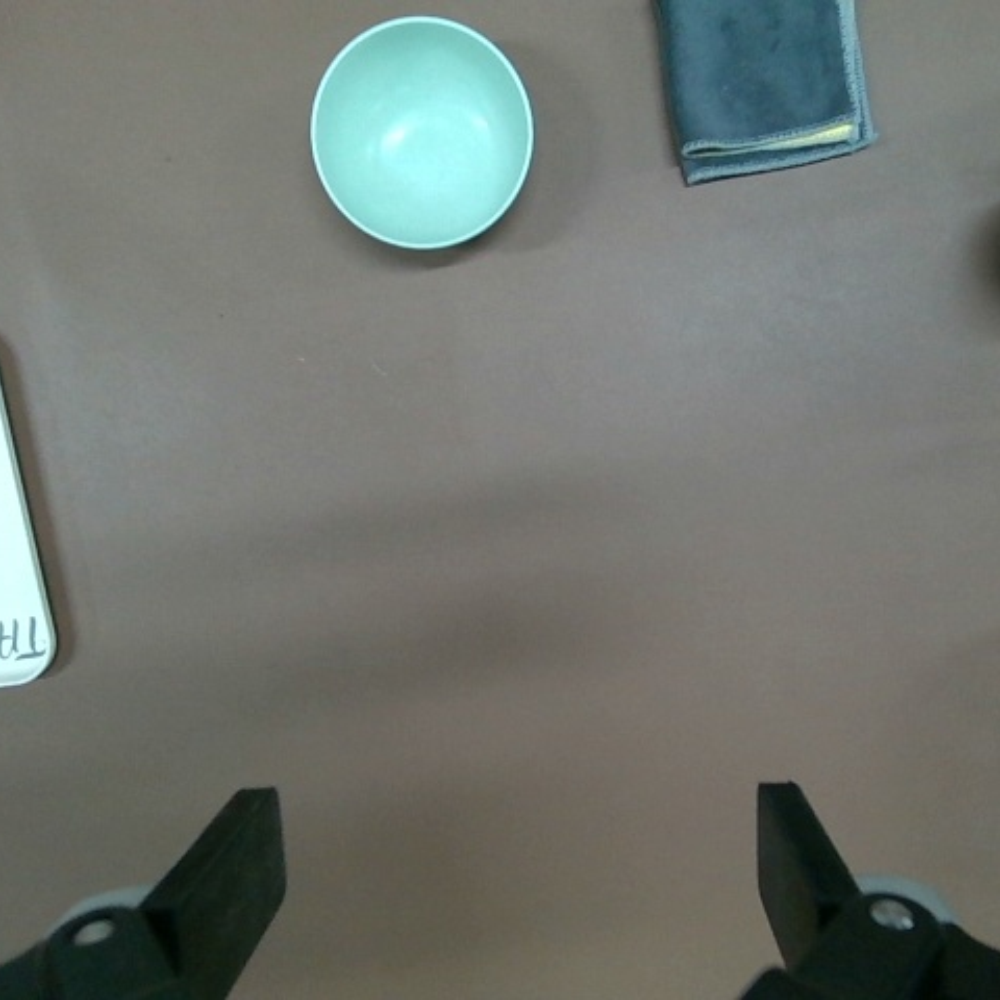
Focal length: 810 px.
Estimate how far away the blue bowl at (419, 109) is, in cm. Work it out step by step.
Actual size ≈ 13.6 cm
Edge pixels: (311, 133), (532, 133)
Size in pixels = 532 − 311 = 221 px
Distance from the camera = focal length × actual size ÷ size in pixels = 810 × 13.6 ÷ 221 = 49.8 cm
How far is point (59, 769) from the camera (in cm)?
60.9
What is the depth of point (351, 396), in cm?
56.0
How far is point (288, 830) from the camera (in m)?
0.61
